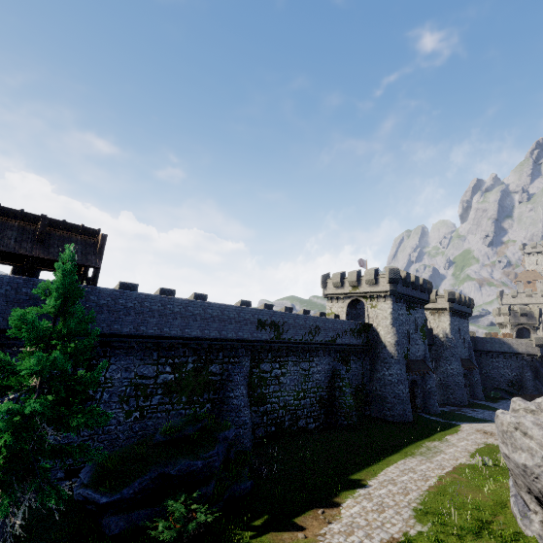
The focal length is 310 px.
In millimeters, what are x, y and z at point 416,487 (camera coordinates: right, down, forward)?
(8495, 12557, 18355)

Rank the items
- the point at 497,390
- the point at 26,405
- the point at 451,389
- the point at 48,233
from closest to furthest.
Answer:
the point at 26,405, the point at 48,233, the point at 451,389, the point at 497,390

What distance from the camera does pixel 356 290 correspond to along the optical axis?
4019 cm

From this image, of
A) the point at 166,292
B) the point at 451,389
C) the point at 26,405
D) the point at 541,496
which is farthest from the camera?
the point at 451,389

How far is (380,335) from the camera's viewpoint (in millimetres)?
36927

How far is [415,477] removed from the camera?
1969cm

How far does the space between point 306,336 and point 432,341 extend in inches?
1249

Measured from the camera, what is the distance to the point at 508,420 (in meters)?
11.4

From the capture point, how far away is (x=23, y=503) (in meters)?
9.96

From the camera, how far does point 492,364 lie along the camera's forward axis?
5857 centimetres

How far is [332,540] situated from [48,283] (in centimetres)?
1517

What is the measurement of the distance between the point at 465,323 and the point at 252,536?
54361 mm

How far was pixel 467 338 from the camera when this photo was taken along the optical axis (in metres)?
54.5

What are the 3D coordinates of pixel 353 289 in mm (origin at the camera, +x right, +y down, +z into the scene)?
(10837, 2428, 40543)

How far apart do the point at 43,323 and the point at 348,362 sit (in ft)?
99.8

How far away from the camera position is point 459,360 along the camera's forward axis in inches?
1910

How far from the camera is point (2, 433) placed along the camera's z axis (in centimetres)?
907

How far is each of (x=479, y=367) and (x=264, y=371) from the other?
52.6 m

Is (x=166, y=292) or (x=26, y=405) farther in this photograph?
(x=166, y=292)

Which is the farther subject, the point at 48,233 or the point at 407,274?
the point at 407,274

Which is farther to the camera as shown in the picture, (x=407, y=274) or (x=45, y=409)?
(x=407, y=274)

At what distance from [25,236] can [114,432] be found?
12.0 meters

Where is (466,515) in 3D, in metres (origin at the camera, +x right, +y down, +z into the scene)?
(9.47, 11.76, 15.15)
